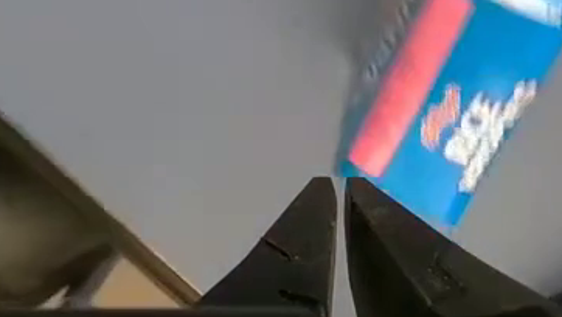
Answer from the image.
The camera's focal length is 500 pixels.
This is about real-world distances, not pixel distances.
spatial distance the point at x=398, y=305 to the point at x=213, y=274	294 millimetres.
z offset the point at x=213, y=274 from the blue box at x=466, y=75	230 millimetres.
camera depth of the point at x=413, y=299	62 millimetres.
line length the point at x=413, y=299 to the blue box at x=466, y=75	74 millimetres.
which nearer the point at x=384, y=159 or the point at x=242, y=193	The point at x=384, y=159.
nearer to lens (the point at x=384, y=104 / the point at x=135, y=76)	The point at x=384, y=104.
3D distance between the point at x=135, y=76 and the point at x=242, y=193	92 millimetres.
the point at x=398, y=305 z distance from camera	67 millimetres.
